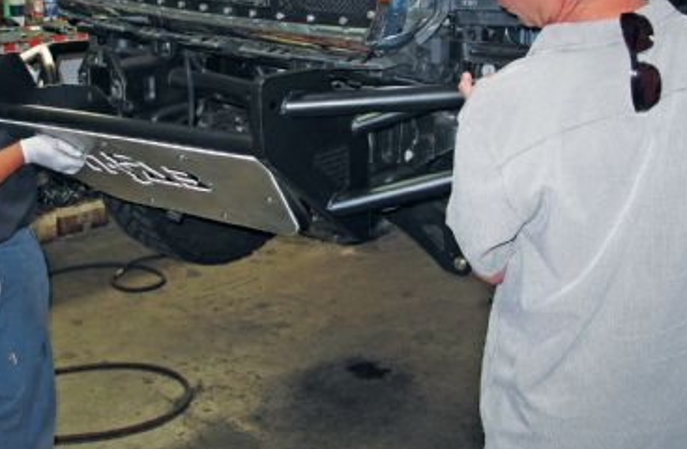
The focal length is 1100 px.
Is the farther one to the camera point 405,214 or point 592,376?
point 405,214

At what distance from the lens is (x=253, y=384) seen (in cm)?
396

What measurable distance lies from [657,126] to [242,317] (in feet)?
10.2

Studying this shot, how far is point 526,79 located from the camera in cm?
161

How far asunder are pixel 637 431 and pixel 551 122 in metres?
0.53

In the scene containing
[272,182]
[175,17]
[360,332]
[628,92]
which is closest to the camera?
[628,92]

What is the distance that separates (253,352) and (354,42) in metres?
1.77

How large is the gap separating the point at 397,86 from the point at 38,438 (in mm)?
1269

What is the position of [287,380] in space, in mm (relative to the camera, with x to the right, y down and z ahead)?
(-204, 561, 3994)

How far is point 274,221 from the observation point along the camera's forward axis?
2.75 meters

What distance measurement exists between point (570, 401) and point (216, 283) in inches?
130

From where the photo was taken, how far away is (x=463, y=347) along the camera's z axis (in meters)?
4.29

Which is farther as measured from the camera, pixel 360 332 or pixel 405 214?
pixel 360 332

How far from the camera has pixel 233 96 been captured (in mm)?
3394

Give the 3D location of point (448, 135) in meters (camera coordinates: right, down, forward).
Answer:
(0.28, -0.24, 3.01)

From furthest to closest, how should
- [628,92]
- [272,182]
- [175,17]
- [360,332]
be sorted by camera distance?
[360,332], [175,17], [272,182], [628,92]

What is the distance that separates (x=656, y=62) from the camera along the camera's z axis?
1635mm

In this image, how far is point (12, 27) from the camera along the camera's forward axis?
5390 mm

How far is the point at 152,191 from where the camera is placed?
9.76 feet

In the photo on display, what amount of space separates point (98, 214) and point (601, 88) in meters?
4.44

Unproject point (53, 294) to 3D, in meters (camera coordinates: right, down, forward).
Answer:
(-1.27, 0.31, 4.78)

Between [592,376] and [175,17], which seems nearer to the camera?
[592,376]

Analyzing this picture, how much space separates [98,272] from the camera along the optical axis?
5.05 m
